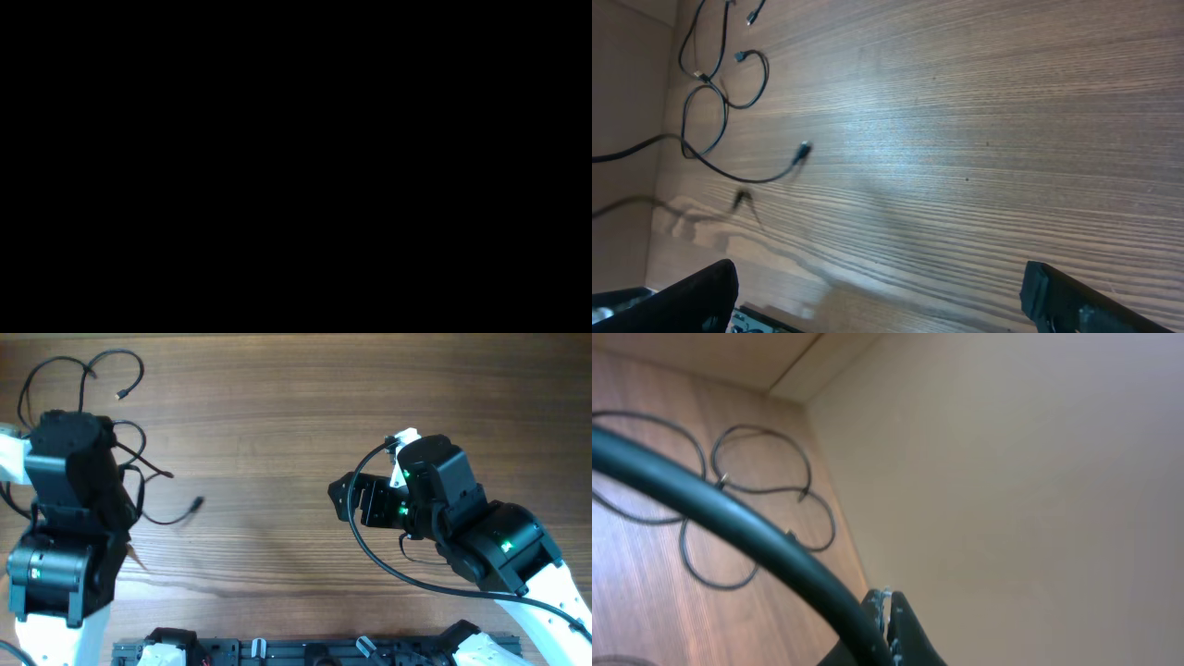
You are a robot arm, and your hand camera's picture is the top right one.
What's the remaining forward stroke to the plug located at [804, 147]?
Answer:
That'd be 402 mm.
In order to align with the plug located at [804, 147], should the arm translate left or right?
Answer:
My answer: left.
